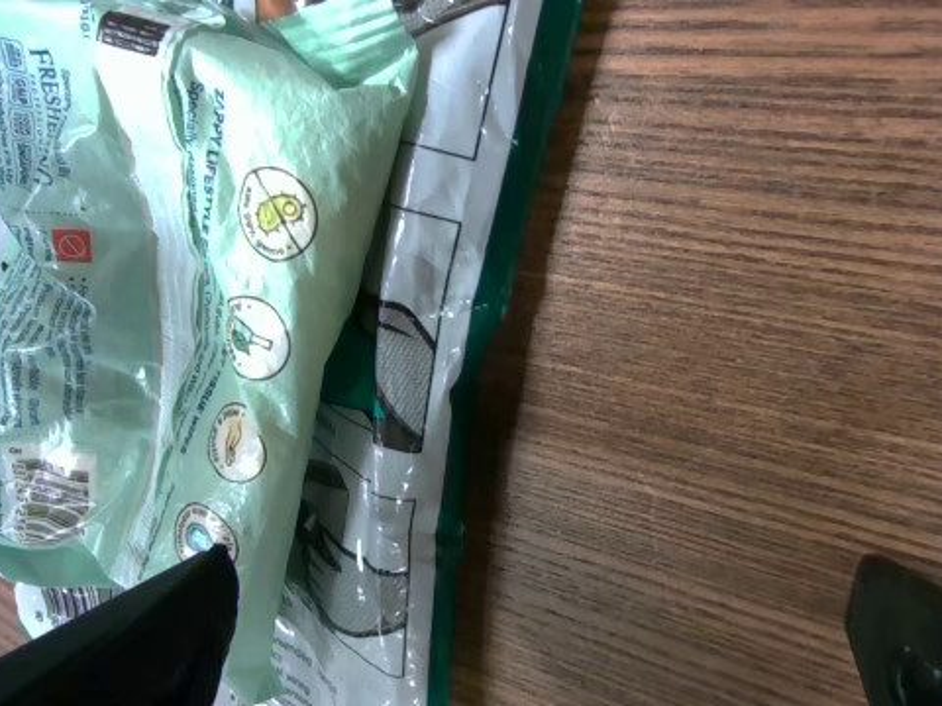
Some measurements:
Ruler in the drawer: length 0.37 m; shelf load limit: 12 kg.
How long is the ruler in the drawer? The ruler in the drawer is 0.37 m long.
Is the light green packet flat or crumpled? Crumpled
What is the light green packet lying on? The light green packet is lying on top of a shiny grey and dark green plastic package.
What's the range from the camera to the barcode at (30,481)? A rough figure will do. 5 inches.
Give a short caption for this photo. Plastic packets on a wooden surface
